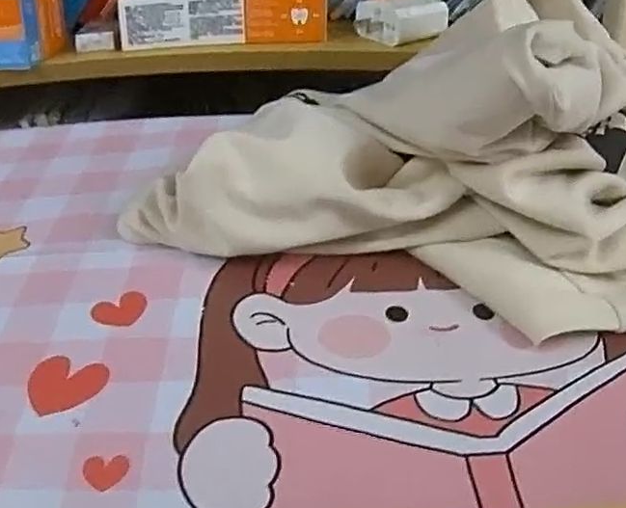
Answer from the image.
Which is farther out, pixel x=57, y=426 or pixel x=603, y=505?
Pixel x=57, y=426 is deeper.
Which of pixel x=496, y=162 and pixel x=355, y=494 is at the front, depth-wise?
Pretty sure it's pixel x=355, y=494.
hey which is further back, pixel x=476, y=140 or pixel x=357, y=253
The more distant is pixel x=357, y=253.
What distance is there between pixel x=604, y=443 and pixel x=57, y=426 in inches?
That's roughly 7.7 inches.
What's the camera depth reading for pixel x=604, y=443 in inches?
9.1 inches.
